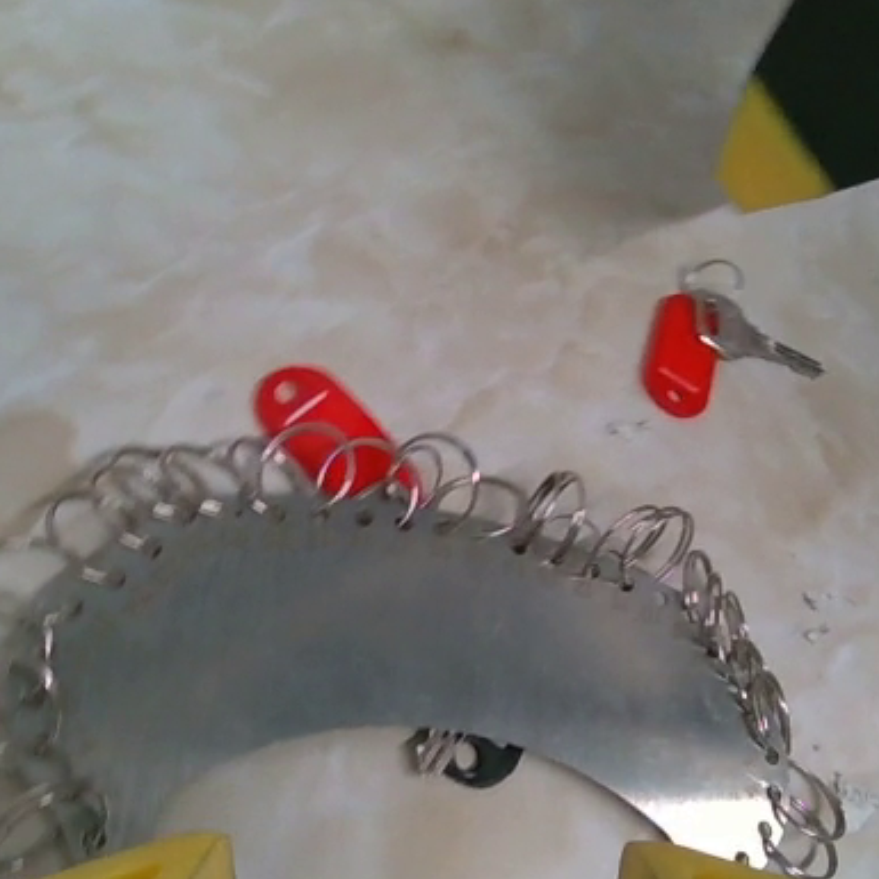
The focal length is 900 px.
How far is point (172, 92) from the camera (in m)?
0.25
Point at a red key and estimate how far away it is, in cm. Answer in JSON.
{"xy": [295, 396], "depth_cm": 21.9}
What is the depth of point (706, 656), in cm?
23.1
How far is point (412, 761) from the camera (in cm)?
19.1
